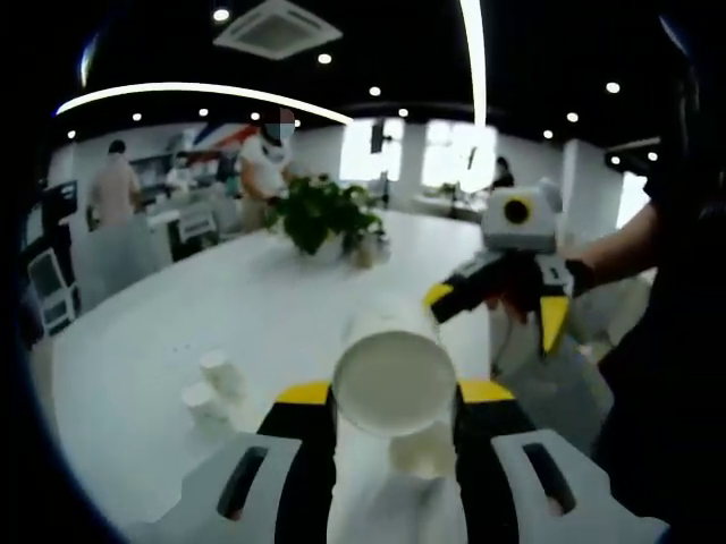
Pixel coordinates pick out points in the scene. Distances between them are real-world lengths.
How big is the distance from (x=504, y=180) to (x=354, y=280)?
3062 millimetres

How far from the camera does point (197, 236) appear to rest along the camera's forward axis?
2072 millimetres

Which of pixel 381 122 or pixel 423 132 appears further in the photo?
pixel 423 132

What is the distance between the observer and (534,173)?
397.4cm

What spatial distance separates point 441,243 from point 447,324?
738 millimetres

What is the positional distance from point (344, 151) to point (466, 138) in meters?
2.745

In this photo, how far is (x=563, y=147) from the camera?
11.424ft

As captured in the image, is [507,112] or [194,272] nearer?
[194,272]

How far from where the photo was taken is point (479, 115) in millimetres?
3402

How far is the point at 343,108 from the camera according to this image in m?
4.015

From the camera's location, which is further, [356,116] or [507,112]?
[356,116]

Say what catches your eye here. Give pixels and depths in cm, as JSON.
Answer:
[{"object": "paper cup", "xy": [391, 379], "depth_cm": 9.5}]

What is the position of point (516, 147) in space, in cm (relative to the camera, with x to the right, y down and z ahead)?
(267.0, -269.1, 392.6)

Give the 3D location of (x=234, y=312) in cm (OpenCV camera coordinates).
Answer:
(-38.9, 8.6, 52.1)

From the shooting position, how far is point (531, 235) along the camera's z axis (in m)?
0.198

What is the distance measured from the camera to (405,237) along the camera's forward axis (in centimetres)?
126.1

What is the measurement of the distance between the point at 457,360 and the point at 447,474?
0.293 meters

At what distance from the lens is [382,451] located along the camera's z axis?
266 millimetres
